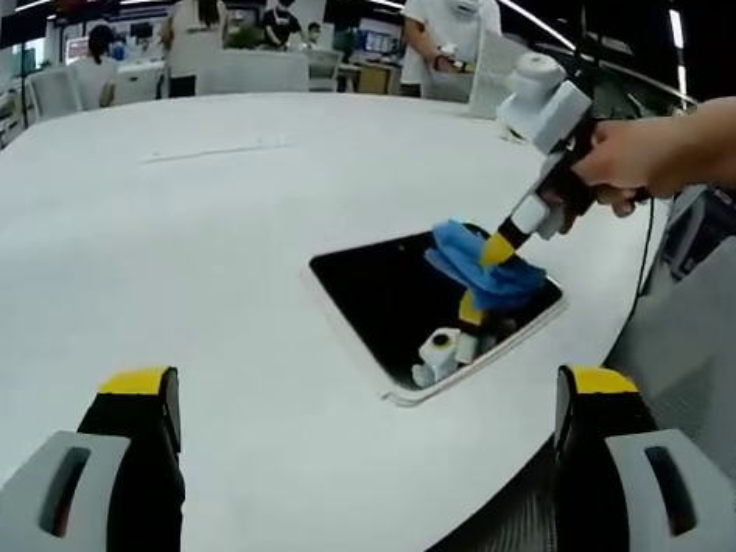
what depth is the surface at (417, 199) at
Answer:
approximately 48.6 cm
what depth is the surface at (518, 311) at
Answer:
approximately 30.1 cm
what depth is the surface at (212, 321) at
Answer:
approximately 24.2 cm
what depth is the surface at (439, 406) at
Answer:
approximately 21.6 cm
